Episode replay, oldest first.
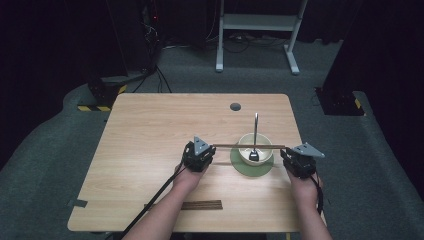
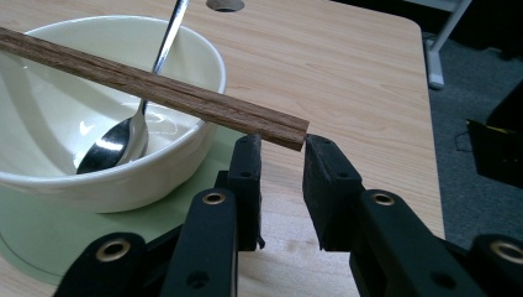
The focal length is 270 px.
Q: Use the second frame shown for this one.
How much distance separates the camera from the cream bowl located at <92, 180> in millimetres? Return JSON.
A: {"answer_mm": 93}
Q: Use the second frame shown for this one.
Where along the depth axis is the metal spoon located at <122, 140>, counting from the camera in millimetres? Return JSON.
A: {"answer_mm": 151}
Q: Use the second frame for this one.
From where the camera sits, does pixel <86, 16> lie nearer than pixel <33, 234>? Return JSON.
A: {"answer": false}
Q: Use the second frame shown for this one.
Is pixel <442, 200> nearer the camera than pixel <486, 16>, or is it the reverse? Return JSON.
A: {"answer": "pixel <442, 200>"}
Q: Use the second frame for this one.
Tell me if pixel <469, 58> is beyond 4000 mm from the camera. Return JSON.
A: {"answer": false}
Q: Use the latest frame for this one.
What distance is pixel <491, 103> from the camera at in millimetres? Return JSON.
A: {"answer_mm": 1357}
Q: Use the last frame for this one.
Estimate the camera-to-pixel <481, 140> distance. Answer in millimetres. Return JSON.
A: {"answer_mm": 1160}
